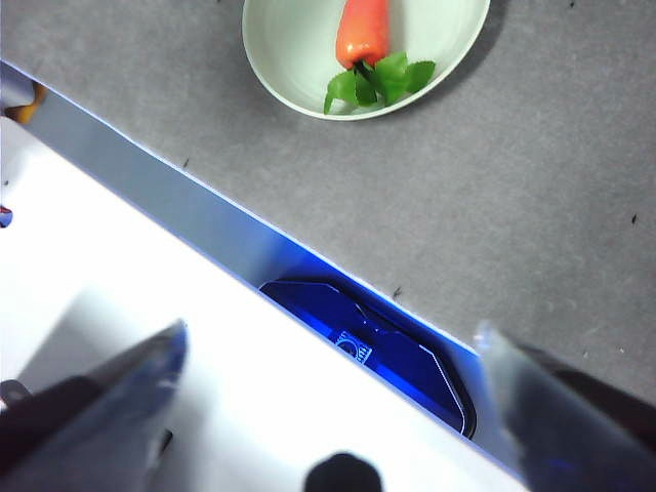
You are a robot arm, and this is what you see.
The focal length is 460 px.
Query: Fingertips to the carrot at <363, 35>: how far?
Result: approx. 27.7 centimetres
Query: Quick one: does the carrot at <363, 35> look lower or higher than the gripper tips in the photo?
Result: higher
